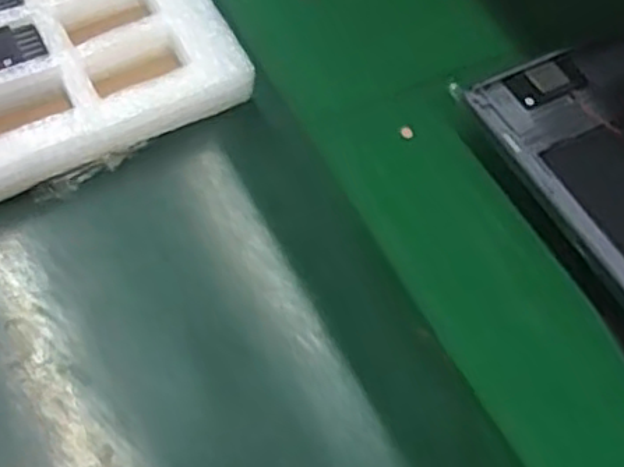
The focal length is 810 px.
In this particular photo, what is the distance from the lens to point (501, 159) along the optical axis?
14.84 inches

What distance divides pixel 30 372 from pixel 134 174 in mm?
100

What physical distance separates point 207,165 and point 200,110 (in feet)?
0.081

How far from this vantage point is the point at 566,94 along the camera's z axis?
0.395 metres

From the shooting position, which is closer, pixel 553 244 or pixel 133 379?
pixel 133 379

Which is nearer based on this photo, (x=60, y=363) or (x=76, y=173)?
(x=60, y=363)

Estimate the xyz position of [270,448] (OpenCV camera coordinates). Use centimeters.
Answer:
(-1.7, 8.1, 31.2)

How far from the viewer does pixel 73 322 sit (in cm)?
32.6

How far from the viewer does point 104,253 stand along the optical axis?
340mm

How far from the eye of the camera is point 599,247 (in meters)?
0.358

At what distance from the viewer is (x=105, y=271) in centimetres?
33.7

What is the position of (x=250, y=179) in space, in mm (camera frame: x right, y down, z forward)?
(-28, -24, 368)

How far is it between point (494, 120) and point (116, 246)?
0.580ft

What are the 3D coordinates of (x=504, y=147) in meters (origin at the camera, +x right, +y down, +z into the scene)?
(0.082, -0.038, 0.377)

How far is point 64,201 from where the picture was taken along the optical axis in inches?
13.65

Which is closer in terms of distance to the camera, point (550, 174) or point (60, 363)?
point (60, 363)

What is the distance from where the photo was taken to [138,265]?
33.9 cm

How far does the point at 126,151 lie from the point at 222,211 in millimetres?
51

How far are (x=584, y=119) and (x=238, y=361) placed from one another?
0.193 meters

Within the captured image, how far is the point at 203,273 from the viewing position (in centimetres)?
34.0

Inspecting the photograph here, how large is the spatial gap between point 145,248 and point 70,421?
0.079 m
